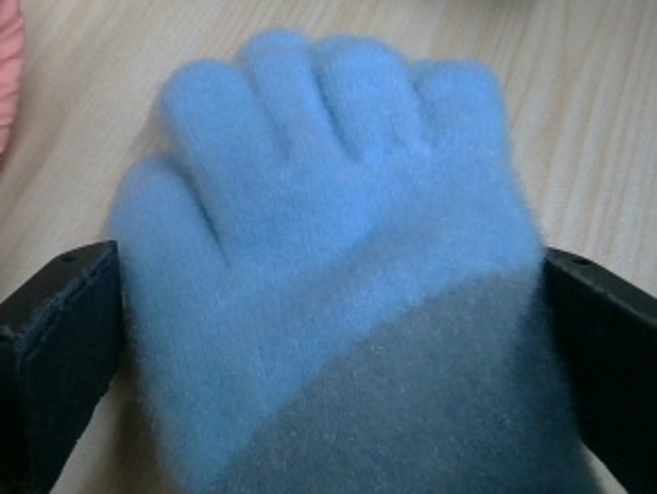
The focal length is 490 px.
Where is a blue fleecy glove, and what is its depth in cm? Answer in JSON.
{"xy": [322, 230], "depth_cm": 8.8}
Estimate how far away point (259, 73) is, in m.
0.102
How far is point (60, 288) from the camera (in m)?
0.071
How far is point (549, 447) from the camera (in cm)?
7.9
